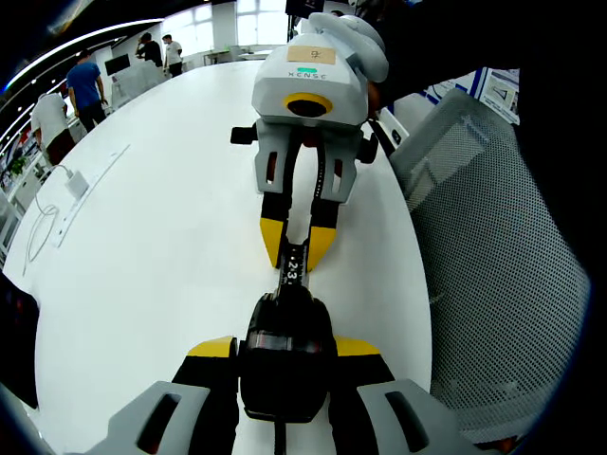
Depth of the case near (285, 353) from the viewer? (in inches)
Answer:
3.0 inches
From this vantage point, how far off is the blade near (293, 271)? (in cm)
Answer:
18.1 centimetres
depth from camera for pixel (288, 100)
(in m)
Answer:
0.096 metres
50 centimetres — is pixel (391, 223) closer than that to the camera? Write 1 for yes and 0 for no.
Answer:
1
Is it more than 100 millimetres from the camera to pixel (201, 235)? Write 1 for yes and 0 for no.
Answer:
1
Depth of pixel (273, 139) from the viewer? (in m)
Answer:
0.151 metres
